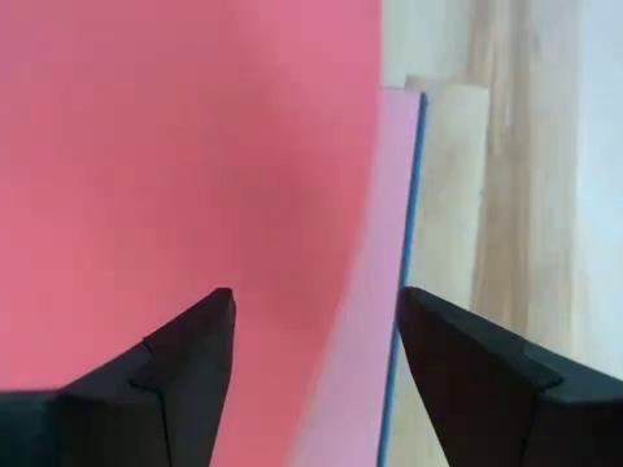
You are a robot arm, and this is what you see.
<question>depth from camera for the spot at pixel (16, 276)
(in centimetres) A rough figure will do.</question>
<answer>About 19 centimetres.</answer>
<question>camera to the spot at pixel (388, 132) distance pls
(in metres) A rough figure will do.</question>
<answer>Roughly 0.22 metres.</answer>
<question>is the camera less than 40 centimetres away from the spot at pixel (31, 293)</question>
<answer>Yes.</answer>
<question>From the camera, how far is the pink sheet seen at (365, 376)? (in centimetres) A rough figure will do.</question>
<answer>Roughly 18 centimetres from the viewpoint.</answer>
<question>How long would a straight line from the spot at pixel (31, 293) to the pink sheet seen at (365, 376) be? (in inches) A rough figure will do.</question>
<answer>Somewhere around 6 inches.</answer>
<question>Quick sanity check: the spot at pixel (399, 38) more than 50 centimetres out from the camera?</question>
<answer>No.</answer>
